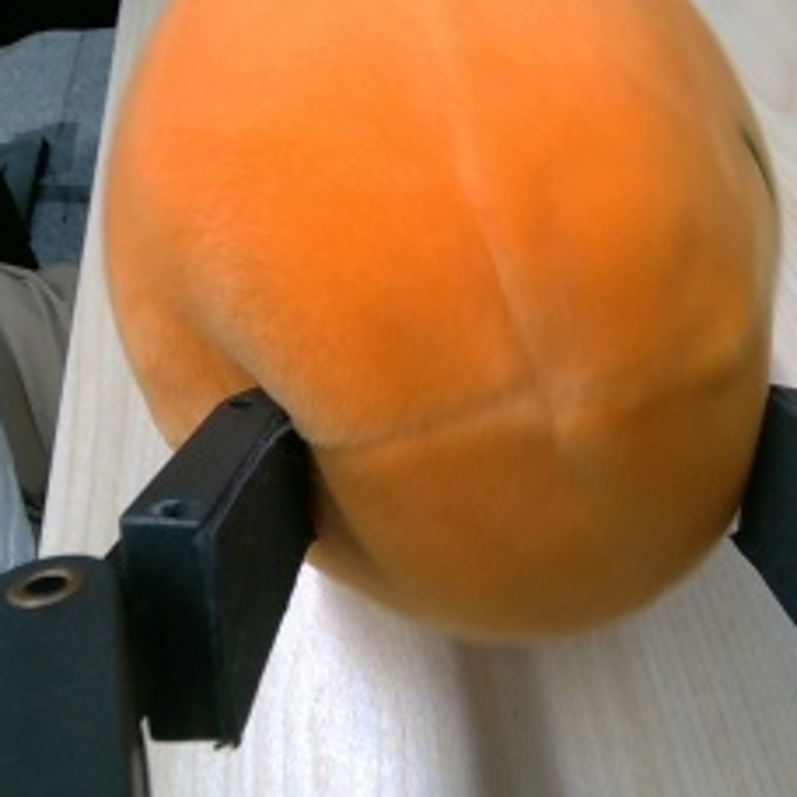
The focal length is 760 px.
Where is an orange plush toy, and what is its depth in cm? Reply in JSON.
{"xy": [442, 228], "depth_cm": 7.7}
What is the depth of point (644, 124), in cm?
8.0
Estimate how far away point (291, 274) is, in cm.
8.0
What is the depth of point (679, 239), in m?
0.080
